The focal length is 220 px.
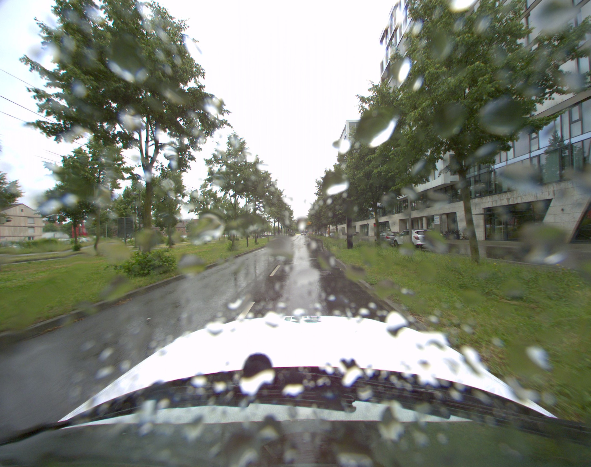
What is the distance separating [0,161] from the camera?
35.9ft

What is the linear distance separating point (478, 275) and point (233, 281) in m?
6.45

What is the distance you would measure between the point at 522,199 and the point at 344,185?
54.1 ft

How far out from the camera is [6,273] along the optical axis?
9.34 metres

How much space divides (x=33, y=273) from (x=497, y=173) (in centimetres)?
3381

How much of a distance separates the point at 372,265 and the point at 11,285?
1142 cm

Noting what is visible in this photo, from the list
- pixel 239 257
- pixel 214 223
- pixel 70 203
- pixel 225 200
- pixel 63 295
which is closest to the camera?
pixel 63 295

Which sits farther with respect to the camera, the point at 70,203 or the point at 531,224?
the point at 70,203

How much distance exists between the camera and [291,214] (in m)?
66.7

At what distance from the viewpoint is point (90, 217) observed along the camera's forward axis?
29.9m

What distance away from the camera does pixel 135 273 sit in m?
7.50

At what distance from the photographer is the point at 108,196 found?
19.8m

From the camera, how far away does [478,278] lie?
4.98m

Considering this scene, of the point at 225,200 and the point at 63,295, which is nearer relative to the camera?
the point at 63,295

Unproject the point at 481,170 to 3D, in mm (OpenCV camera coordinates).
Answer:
(19482, -6498, 23657)

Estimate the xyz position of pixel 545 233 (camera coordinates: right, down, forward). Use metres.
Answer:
(19.42, 0.09, 17.47)

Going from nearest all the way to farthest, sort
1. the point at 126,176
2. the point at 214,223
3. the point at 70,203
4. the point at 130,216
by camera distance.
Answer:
the point at 126,176
the point at 70,203
the point at 130,216
the point at 214,223

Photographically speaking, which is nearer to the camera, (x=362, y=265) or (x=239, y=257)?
(x=362, y=265)

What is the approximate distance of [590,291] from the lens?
3.61 m

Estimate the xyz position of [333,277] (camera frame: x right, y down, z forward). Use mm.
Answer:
(1104, 1471, 7290)

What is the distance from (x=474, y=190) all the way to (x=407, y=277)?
84.7 feet

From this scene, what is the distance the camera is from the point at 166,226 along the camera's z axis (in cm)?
4783

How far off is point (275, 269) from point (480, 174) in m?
28.9
